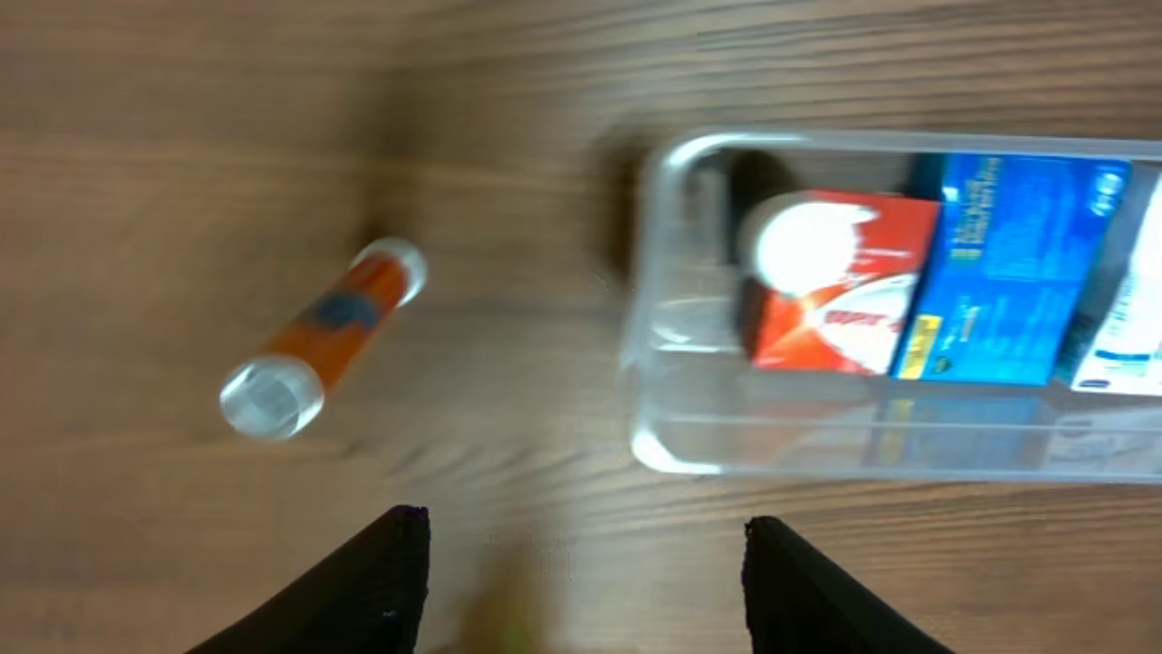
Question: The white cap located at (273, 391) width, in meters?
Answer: I'd say 0.030 m.

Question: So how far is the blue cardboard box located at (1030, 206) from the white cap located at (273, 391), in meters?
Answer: Looks like 0.313 m.

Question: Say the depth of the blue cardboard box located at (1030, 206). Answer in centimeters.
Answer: Approximately 26.1 cm.

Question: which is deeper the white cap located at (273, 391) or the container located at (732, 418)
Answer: The container sits farther back.

